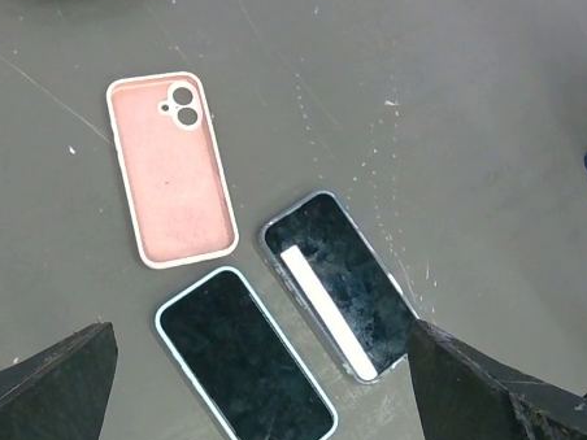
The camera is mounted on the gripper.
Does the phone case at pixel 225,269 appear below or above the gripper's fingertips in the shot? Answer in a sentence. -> In the shot, the phone case at pixel 225,269 is above the gripper's fingertips.
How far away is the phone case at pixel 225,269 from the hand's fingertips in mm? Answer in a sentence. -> It measures 237 mm.
